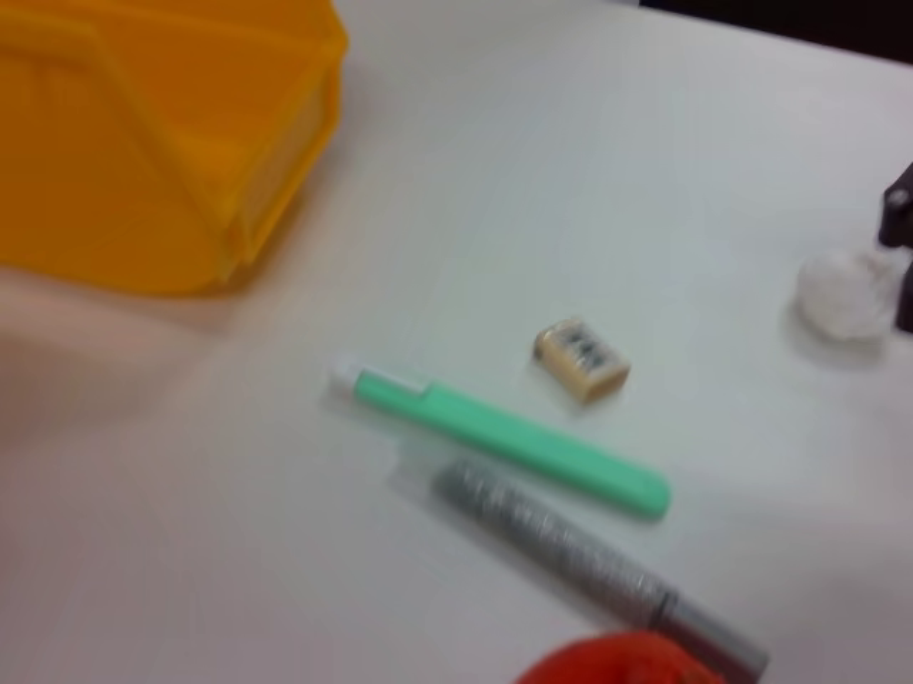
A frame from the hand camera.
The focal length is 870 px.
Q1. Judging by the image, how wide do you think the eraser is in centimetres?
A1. 2.3

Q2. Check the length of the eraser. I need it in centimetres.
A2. 3.5

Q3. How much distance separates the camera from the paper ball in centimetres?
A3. 36.0

